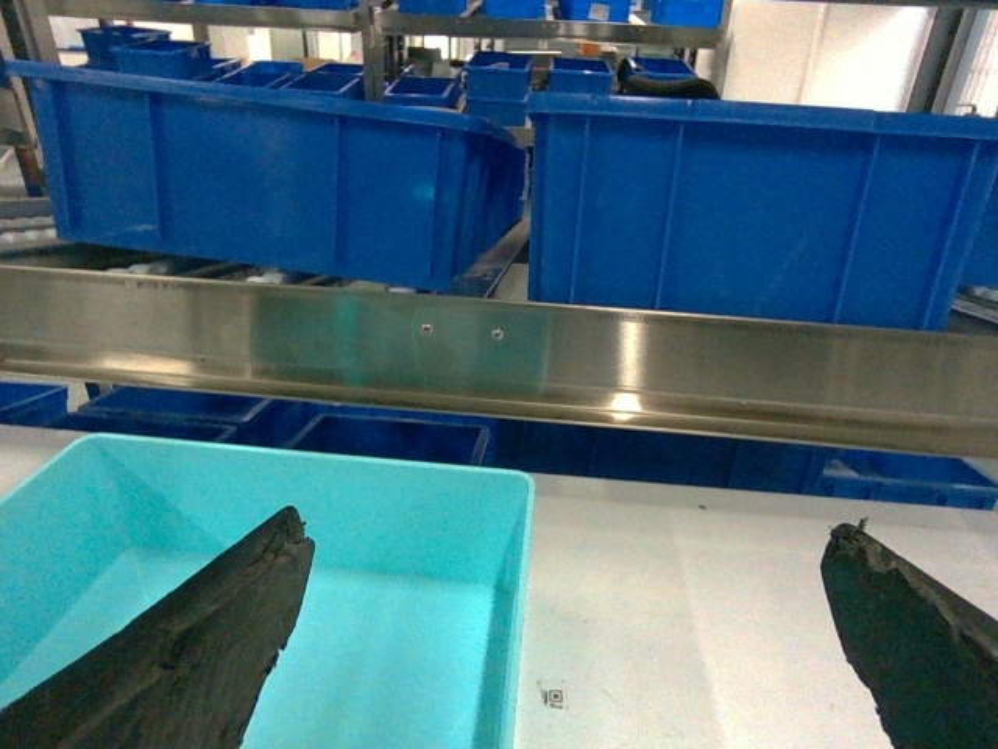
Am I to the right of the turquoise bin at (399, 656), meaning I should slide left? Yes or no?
yes

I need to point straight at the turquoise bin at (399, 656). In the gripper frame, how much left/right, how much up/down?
left by 3.3in, down by 11.3in

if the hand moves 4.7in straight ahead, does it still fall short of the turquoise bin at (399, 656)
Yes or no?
yes

